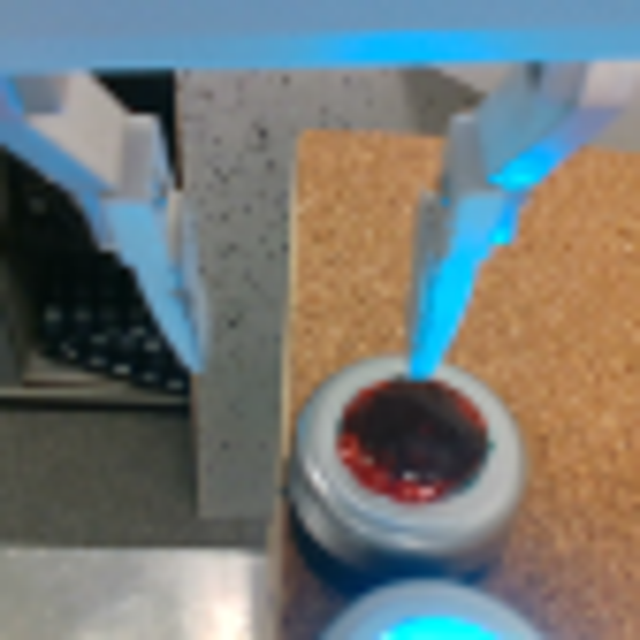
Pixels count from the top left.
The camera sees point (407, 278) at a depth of 32.6cm.
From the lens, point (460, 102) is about 115.6cm away.
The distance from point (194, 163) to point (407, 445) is 100.0cm.
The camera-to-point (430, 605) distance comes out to 18.8cm.
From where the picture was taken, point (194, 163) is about 116.1cm away.
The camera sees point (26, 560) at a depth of 69.1cm.
